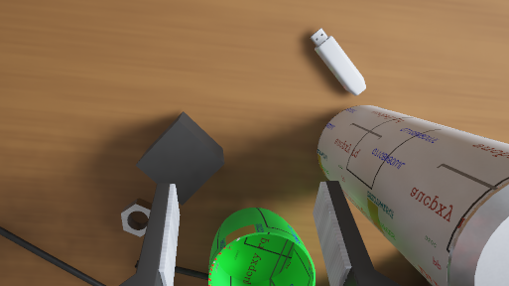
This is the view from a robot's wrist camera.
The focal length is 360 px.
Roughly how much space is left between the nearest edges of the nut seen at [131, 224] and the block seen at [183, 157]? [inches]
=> 0.9 in.
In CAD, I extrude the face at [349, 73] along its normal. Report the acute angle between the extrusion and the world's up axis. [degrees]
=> 1°.
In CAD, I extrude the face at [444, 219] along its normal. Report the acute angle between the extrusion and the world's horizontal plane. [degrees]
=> 0°.
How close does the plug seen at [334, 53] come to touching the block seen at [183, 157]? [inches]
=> 3.1 in.
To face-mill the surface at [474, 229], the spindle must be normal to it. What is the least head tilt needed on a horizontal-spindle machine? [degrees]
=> 45°.
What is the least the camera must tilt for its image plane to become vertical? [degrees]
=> 75°.
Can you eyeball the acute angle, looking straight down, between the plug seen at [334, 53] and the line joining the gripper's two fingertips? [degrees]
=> 49°.
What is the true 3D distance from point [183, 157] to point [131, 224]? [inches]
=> 2.6 in.
